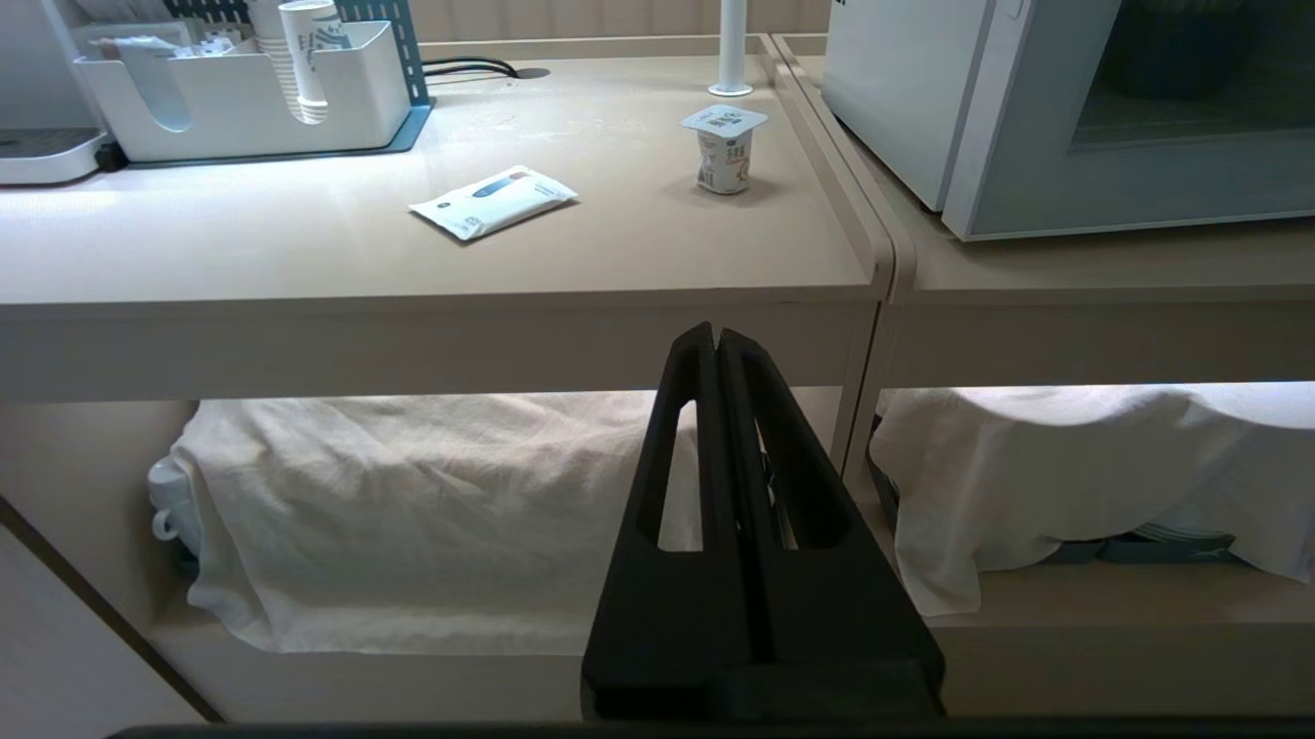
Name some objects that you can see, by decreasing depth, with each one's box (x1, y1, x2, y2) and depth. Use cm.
- white pole: [709, 0, 752, 96]; 85.5 cm
- white cloth: [173, 392, 701, 655]; 80.9 cm
- white cloth: [869, 383, 1315, 616]; 77.5 cm
- white organizer bin: [75, 21, 411, 162]; 68.6 cm
- white plastic packet: [409, 165, 577, 241]; 61.2 cm
- white paper cup: [697, 130, 753, 194]; 59.8 cm
- small white creamer cup: [681, 105, 768, 195]; 58.1 cm
- white microwave oven: [823, 0, 1315, 240]; 45.7 cm

